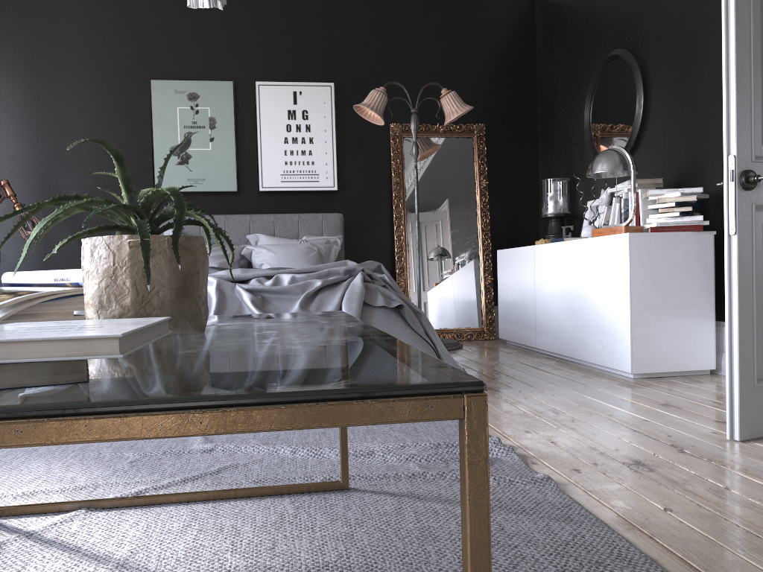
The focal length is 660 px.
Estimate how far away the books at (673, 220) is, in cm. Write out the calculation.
Endpoints: (646, 221), (703, 218)
Real span: about 35.8 cm
Span in pixels = sqrt((703 - 646)^2 + (221 - 218)^2) = 57 px
Distance from the camera = focal length * real span / span in pixels = 660 * 35.8 / 57 = 414.5 cm
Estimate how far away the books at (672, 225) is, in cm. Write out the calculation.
Endpoints: (644, 226), (708, 225)
Real span: about 39.7 cm
Span in pixels = sqrt((708 - 644)^2 + (226 - 225)^2) = 64 px
Distance from the camera = focal length * real span / span in pixels = 660 * 39.7 / 64 = 409.4 cm
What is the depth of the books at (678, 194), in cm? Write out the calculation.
Endpoints: (649, 199), (707, 194)
Real span: about 36.6 cm
Span in pixels = sqrt((707 - 649)^2 + (199 - 194)^2) = 58 px
Distance from the camera = focal length * real span / span in pixels = 660 * 36.6 / 58 = 416.5 cm
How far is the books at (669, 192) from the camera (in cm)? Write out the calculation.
Endpoints: (645, 194), (702, 191)
Real span: about 36.2 cm
Span in pixels = sqrt((702 - 645)^2 + (194 - 191)^2) = 57 px
Distance from the camera = focal length * real span / span in pixels = 660 * 36.2 / 57 = 419.2 cm
